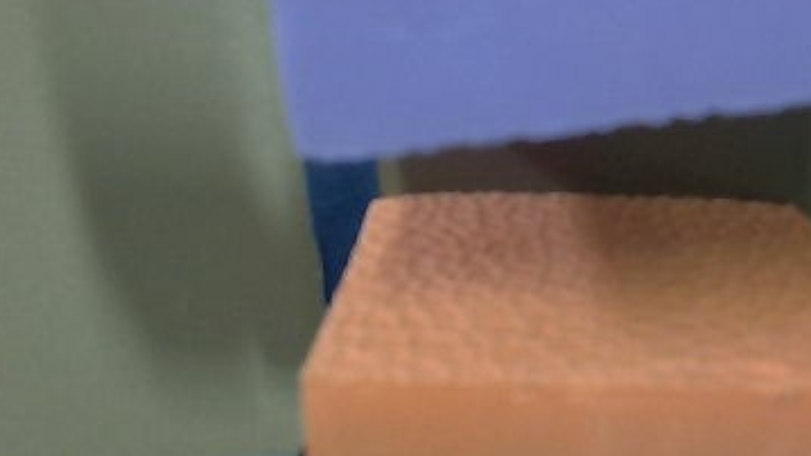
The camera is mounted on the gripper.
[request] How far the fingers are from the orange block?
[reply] ~6.4 centimetres.
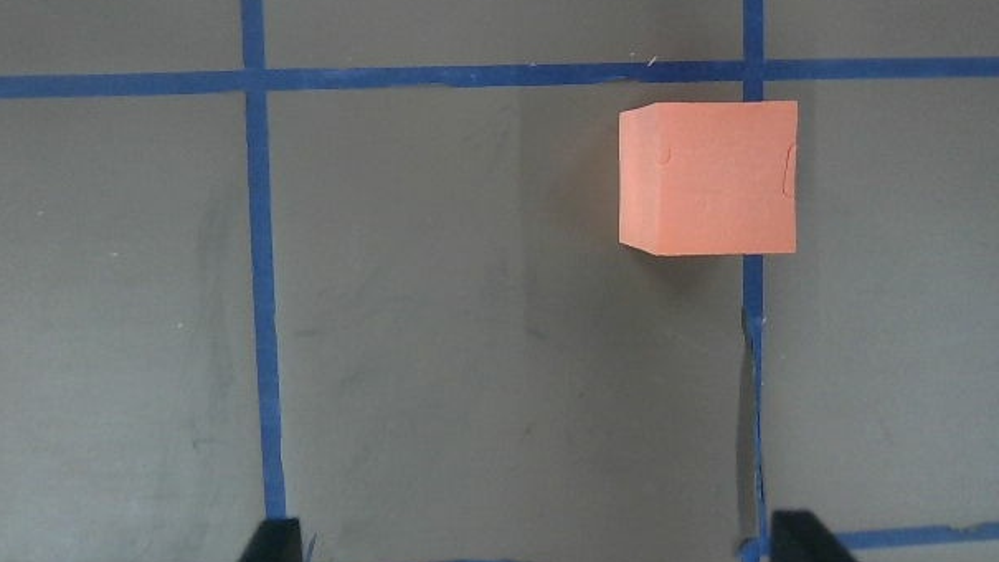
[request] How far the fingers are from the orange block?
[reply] ~19.2 centimetres.
